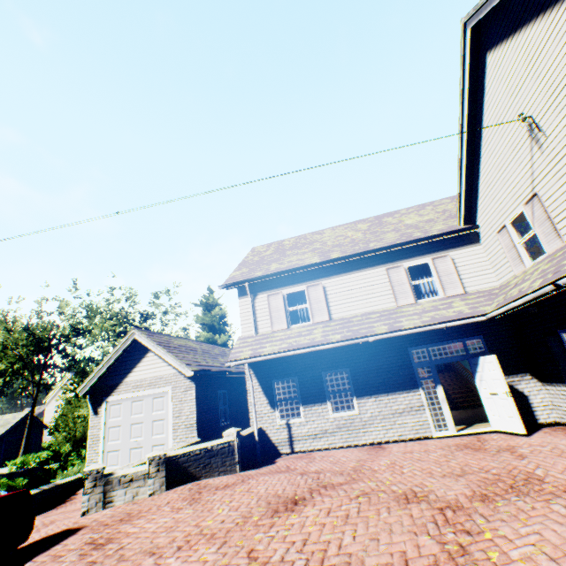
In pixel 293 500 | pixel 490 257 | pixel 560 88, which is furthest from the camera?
pixel 490 257

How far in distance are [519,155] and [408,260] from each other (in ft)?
15.3

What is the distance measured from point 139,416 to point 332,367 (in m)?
8.57

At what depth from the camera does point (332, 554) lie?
350cm

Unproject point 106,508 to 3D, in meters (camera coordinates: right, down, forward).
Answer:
(-4.14, 5.28, 6.64)

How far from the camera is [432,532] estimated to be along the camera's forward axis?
3738 mm

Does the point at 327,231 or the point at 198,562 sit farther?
the point at 327,231

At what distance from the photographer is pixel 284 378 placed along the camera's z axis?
36.4 feet

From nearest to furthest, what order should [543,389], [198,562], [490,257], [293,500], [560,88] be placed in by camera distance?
1. [198,562]
2. [293,500]
3. [560,88]
4. [543,389]
5. [490,257]

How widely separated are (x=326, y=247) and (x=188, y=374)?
8.49 m

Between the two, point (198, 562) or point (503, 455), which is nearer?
point (198, 562)

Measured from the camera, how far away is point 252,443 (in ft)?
31.8

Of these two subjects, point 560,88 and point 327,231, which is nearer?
point 560,88

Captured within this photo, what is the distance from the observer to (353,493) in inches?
216

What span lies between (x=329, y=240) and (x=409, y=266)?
15.0ft

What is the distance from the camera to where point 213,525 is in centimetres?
477

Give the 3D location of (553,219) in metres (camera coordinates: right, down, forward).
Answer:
(6.87, -1.61, 7.19)

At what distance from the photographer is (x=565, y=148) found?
6.39m

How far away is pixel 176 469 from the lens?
7.49 metres

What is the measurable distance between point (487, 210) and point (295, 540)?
11.0 m

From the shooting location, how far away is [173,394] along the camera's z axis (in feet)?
39.6

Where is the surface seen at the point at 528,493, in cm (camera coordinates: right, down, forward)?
(400, 342, 461)

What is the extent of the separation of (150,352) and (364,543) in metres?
11.7
